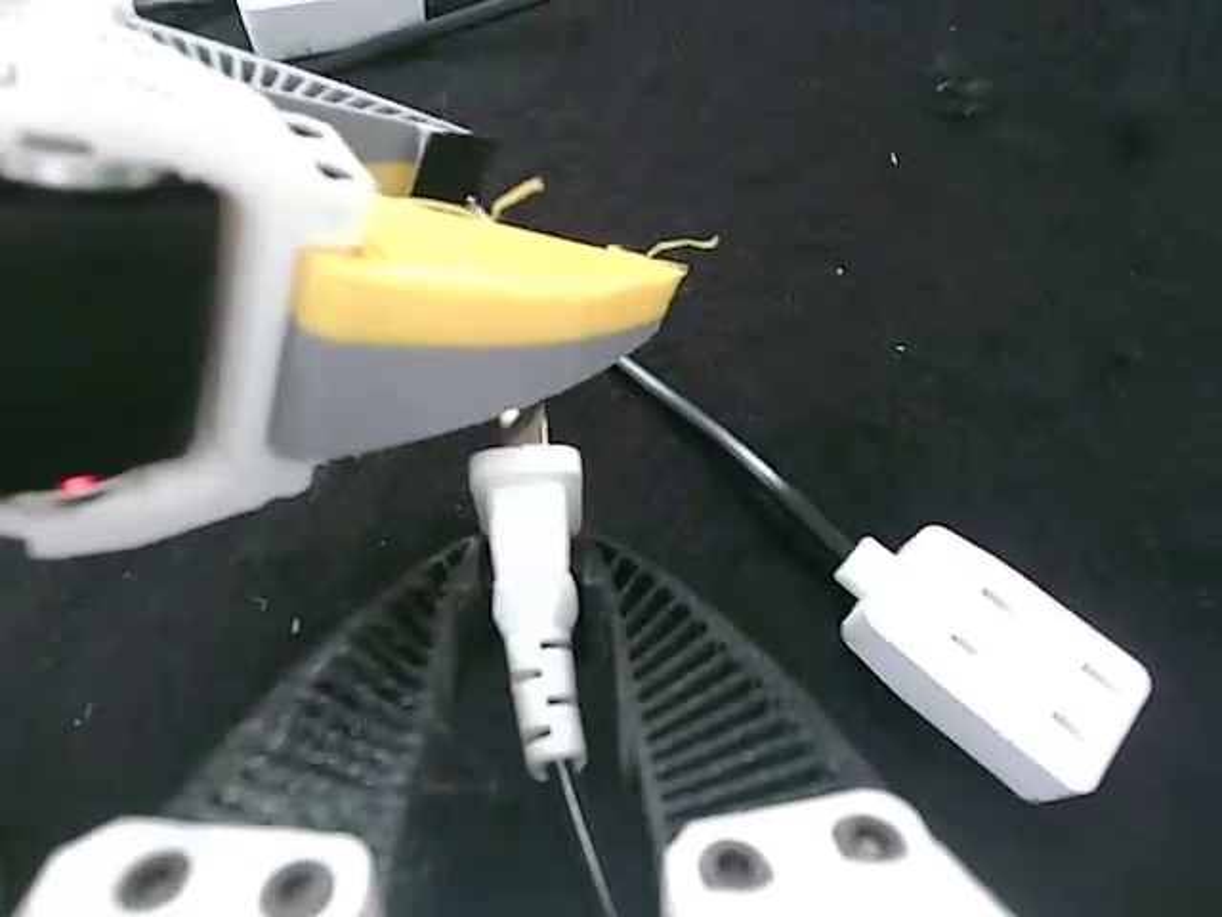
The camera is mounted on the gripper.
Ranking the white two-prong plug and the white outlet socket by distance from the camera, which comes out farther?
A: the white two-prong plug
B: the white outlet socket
B: the white outlet socket
